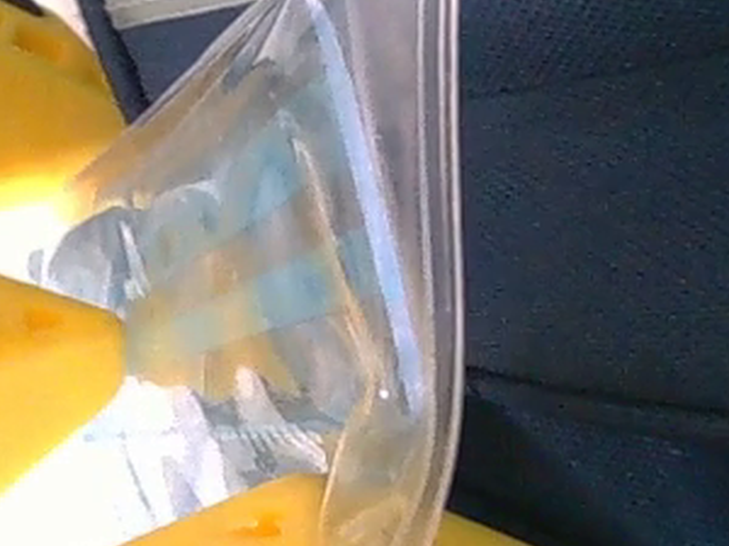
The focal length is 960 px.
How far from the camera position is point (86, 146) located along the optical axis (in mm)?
190

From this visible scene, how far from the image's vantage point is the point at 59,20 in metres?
0.189

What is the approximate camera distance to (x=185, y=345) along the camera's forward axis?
0.128 metres

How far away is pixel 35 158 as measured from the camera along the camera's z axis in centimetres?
19.0

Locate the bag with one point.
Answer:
[715,178]

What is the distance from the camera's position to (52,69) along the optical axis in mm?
181

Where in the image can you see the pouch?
[278,226]

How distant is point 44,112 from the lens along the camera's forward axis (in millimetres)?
184

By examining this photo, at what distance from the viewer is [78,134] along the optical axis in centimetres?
18.8
